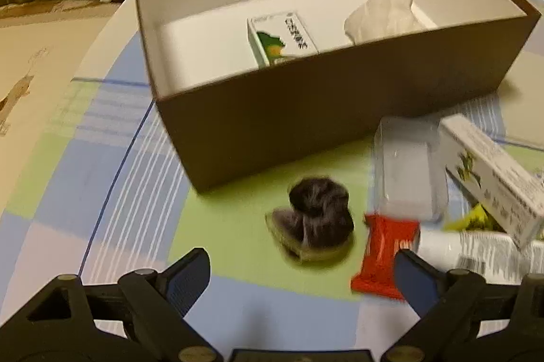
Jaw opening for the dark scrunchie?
~6 centimetres.
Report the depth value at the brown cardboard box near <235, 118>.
~22 centimetres.
